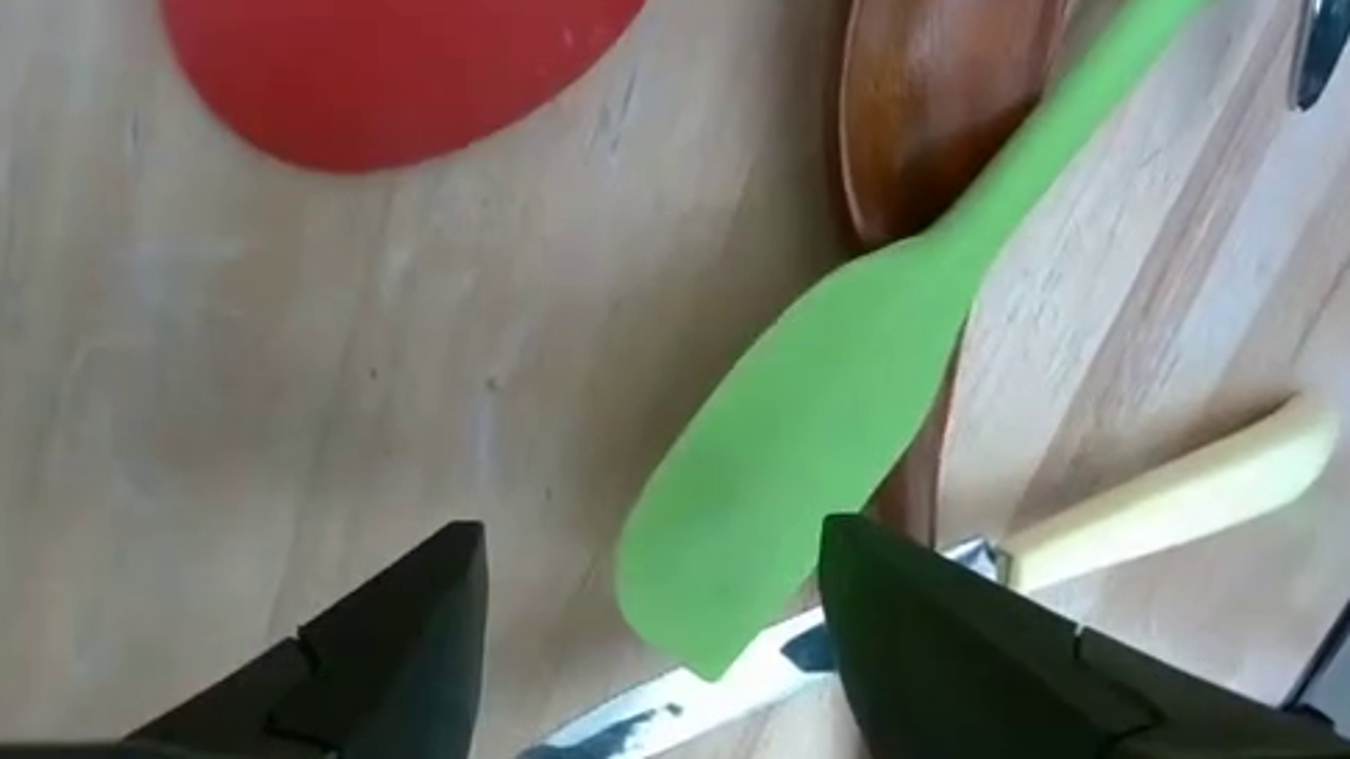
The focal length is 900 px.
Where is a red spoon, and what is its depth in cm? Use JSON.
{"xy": [393, 6], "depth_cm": 9.5}
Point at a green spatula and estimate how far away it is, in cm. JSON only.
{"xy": [793, 440], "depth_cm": 12.6}
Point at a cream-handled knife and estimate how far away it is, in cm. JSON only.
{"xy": [1251, 474], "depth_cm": 20.0}
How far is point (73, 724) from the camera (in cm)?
11.7
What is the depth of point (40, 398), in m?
0.10
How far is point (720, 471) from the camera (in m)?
0.13
